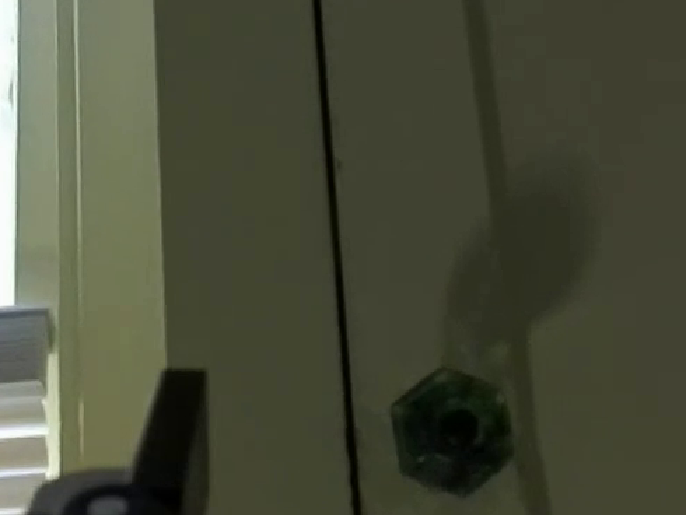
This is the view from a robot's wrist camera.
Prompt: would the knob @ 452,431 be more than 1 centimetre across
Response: yes

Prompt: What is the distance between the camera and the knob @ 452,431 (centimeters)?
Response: around 23.4 centimetres

